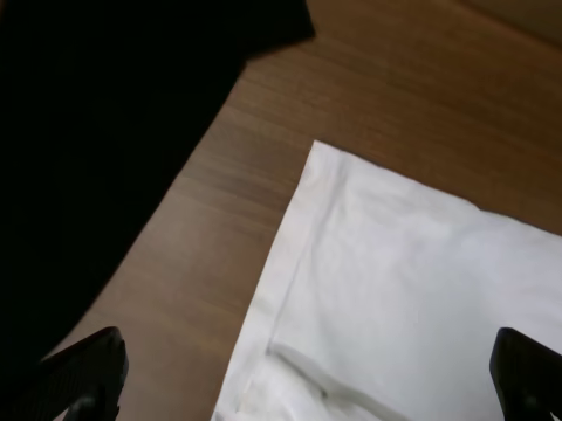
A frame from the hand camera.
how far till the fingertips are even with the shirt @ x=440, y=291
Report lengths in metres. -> 0.185
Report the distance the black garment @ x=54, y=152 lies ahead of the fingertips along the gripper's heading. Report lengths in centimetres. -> 23.0
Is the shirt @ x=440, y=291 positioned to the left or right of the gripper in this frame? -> right
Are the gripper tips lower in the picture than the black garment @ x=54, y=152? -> yes
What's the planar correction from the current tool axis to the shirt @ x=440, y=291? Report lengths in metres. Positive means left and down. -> (-0.108, 0.127)
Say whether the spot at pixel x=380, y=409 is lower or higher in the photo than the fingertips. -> lower
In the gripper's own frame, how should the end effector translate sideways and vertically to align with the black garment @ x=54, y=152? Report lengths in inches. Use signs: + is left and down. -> (8.4, 0.8)
